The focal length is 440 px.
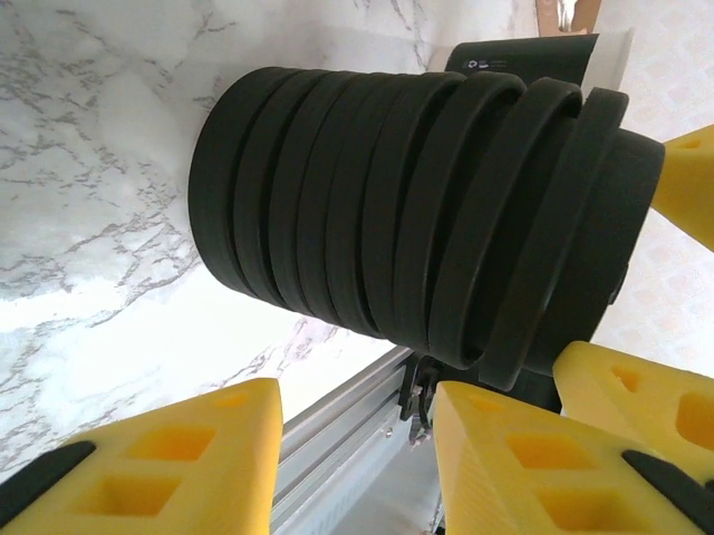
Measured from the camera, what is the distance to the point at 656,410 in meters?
0.08

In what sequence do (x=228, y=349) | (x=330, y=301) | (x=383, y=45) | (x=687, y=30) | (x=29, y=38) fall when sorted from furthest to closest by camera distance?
(x=687, y=30), (x=383, y=45), (x=228, y=349), (x=330, y=301), (x=29, y=38)

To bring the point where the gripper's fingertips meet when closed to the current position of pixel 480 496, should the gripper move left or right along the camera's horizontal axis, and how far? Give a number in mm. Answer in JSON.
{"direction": "right", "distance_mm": 17}

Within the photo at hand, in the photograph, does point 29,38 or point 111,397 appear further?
point 111,397

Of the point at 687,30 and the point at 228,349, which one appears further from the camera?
the point at 687,30

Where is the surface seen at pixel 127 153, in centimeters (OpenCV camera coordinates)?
(-6.2, -3.1, 11.8)

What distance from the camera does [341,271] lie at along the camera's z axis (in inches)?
4.60

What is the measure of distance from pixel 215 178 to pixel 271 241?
27 mm

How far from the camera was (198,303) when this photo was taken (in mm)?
155

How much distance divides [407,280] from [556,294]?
0.03 meters

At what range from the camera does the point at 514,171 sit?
3.70 inches

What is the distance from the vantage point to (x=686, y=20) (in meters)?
0.62

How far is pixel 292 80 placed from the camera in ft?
0.44

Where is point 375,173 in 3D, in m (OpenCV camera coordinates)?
(0.005, -0.023, 0.108)

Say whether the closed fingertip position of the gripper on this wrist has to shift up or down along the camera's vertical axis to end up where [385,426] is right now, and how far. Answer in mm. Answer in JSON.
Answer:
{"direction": "down", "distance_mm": 116}

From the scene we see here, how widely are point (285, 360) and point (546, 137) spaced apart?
6.34 inches

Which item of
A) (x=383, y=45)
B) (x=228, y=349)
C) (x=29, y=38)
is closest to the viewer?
(x=29, y=38)

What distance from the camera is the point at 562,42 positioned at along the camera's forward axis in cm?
24.4

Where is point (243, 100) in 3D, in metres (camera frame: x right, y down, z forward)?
(-0.035, -0.051, 0.135)

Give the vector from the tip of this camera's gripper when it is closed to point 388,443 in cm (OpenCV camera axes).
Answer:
(3.1, 14.2, 32.5)

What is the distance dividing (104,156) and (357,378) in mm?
238

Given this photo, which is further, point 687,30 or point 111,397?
point 687,30

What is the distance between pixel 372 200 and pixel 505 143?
0.03 meters

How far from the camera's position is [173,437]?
0.07m

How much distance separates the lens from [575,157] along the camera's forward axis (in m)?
0.09

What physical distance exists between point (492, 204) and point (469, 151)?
0.02m

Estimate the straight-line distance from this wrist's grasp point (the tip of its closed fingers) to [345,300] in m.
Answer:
0.03
